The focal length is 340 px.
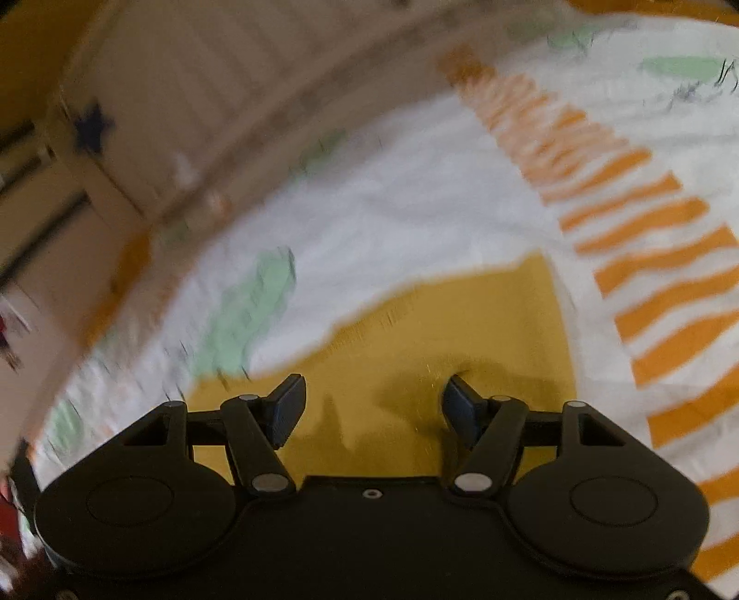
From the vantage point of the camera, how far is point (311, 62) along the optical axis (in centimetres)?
76.9

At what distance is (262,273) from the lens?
45.3 cm

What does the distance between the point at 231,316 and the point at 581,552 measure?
459mm

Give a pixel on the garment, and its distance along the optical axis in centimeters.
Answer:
[462, 323], 17.2 centimeters

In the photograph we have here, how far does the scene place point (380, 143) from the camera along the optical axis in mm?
519

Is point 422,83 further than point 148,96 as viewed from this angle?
No

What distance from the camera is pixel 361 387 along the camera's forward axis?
7.21 inches

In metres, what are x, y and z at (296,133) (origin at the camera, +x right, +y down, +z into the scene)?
(-0.220, -0.479, 0.878)

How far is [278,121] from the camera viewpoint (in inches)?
35.81

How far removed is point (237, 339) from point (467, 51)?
78.2cm

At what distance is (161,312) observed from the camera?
0.714 m

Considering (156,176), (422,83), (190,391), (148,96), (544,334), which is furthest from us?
(156,176)

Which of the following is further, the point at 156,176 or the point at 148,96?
the point at 156,176

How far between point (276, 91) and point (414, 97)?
16.84 inches

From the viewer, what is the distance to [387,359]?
0.610 ft

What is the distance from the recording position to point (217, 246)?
0.790 m

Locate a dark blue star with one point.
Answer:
(93, 126)

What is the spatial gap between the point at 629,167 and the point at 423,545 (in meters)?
0.236

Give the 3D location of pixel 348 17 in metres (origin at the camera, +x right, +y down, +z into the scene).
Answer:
(-0.070, -0.771, 0.692)
